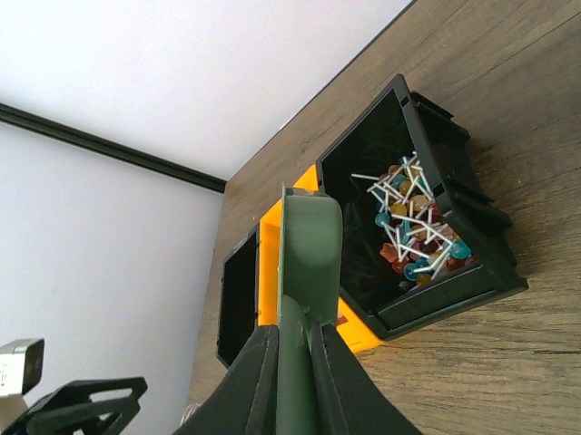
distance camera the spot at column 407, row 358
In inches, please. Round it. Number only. 12
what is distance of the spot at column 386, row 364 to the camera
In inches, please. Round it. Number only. 12
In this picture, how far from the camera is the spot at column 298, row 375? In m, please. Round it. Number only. 0.08
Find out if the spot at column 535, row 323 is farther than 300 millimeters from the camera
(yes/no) no
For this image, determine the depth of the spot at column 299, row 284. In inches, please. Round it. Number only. 5
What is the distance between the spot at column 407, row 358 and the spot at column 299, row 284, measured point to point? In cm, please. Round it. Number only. 22
